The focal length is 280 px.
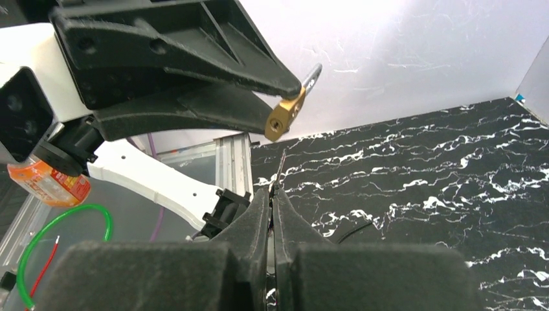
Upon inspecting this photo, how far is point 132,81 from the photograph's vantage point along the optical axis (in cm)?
17.3

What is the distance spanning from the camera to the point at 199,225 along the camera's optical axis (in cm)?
43.6

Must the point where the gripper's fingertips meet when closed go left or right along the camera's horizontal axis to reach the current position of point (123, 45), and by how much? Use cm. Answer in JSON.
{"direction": "left", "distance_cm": 7.5}

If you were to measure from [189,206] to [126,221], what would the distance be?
0.299m

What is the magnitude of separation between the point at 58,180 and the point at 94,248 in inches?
28.87

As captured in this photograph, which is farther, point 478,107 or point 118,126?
point 478,107

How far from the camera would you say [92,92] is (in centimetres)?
16.4

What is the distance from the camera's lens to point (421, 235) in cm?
51.7

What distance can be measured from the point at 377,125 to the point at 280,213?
0.683 meters

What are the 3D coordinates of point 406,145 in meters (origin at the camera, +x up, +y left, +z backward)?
(0.031, -0.314, -0.670)

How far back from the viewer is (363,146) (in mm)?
686

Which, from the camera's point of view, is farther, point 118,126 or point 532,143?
point 532,143

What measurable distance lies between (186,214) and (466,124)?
2.242 ft

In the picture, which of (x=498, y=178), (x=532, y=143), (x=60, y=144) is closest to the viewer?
(x=60, y=144)

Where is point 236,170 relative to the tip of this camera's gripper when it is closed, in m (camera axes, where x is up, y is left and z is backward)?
(-0.011, 0.092, -0.541)

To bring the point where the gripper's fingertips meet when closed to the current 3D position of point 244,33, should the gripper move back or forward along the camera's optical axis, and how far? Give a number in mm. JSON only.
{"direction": "forward", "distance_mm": 31}

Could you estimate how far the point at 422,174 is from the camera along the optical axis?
0.607 m

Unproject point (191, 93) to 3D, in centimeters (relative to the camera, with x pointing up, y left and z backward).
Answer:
(4.4, 5.7, -19.2)

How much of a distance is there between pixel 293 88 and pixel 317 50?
504 millimetres

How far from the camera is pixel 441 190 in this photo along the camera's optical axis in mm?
575

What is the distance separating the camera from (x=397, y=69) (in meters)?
0.672

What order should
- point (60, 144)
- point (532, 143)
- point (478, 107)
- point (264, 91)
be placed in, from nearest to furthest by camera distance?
point (264, 91), point (60, 144), point (532, 143), point (478, 107)

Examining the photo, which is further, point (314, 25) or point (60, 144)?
point (314, 25)

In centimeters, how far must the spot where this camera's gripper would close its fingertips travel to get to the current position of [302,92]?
6.3

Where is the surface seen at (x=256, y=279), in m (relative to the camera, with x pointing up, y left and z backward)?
(-0.022, 0.003, -0.051)

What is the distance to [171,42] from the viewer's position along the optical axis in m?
0.146

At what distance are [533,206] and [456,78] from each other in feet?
1.132
